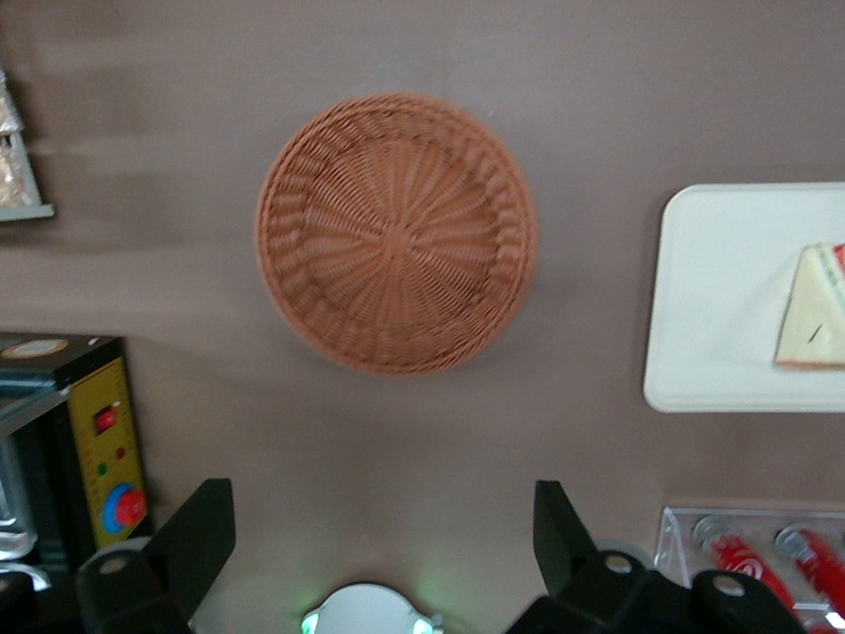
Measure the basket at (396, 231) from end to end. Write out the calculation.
True size ≈ 29.1 cm
Edges: (257, 250), (537, 219)
Size in pixels = √((537 - 257)² + (250 - 219)²) = 282 px
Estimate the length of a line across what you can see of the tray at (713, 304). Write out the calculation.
True size ≈ 26.8 cm
Edges: (744, 185), (744, 410)
Size in pixels = 410 - 185 = 225 px
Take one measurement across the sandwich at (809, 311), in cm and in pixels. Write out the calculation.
True size ≈ 14.6 cm
Edges: (809, 246), (809, 367)
Size in pixels = 367 - 246 = 121 px
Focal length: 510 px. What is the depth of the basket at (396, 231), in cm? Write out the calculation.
Distance from the camera = focal length × true size / size in pixels = 510 × 29.1 / 282 = 52.6 cm
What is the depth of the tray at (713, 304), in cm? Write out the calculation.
Distance from the camera = focal length × true size / size in pixels = 510 × 26.8 / 225 = 60.7 cm
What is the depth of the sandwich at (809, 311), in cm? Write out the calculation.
Distance from the camera = focal length × true size / size in pixels = 510 × 14.6 / 121 = 61.5 cm
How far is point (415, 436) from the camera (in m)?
0.656
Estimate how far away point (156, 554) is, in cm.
11.2
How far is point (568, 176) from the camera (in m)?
0.556
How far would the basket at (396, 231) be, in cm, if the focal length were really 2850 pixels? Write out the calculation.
Distance from the camera = focal length × true size / size in pixels = 2850 × 29.1 / 282 = 294.1 cm
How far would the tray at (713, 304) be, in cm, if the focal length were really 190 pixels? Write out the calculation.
Distance from the camera = focal length × true size / size in pixels = 190 × 26.8 / 225 = 22.6 cm
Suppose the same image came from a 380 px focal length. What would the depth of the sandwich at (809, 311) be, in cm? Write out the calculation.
Distance from the camera = focal length × true size / size in pixels = 380 × 14.6 / 121 = 45.9 cm
